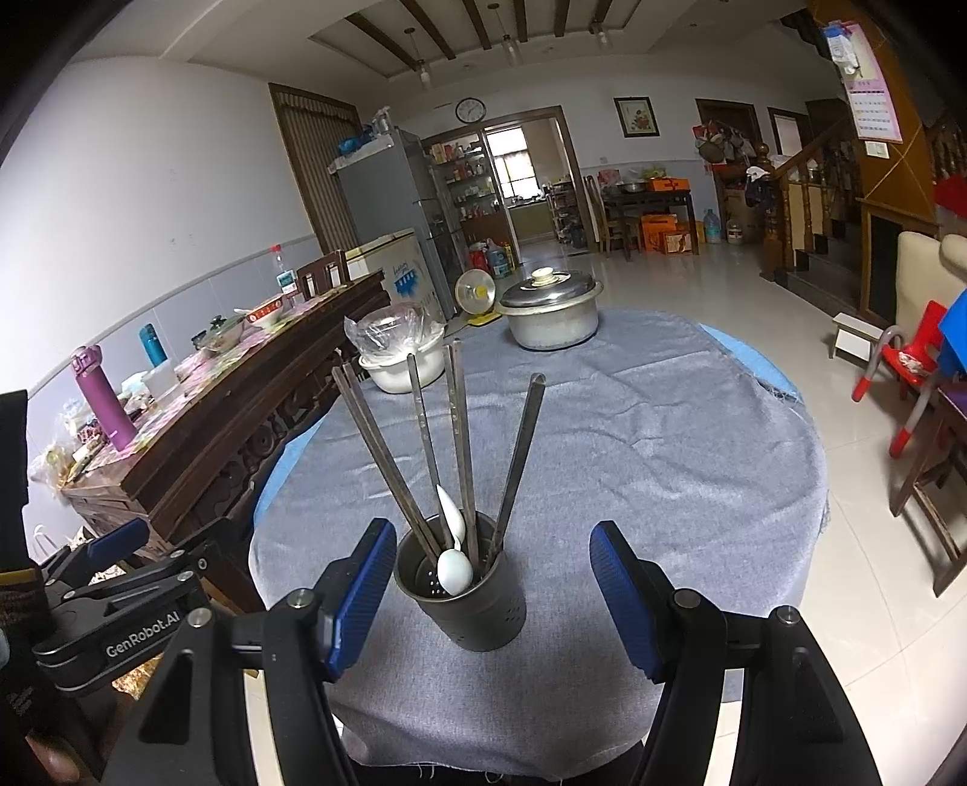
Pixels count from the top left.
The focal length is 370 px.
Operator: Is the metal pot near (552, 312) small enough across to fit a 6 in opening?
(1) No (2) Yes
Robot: 1
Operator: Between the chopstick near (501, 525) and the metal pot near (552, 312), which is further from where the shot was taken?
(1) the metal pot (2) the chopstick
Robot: 1
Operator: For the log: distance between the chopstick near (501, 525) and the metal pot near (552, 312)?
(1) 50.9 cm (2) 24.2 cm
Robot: 1
